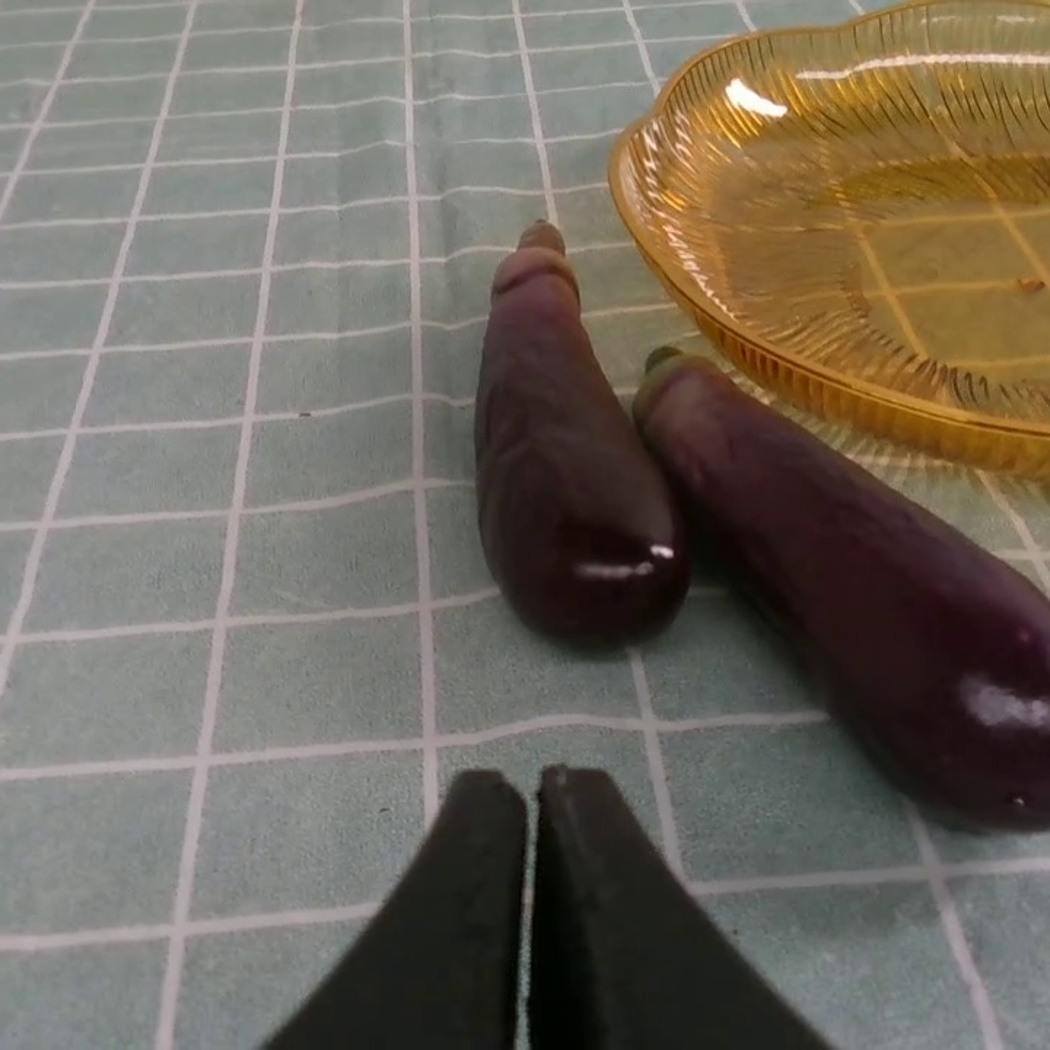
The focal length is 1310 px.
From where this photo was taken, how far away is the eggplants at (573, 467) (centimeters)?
around 27.0 cm
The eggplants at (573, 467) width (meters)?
around 0.036 m
